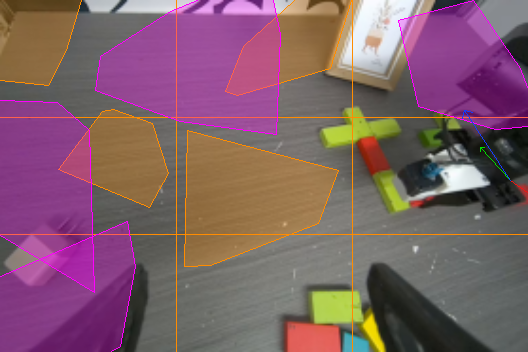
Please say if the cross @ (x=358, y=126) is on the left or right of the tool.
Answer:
Right.
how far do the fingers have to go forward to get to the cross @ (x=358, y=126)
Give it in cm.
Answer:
31.0 centimeters.
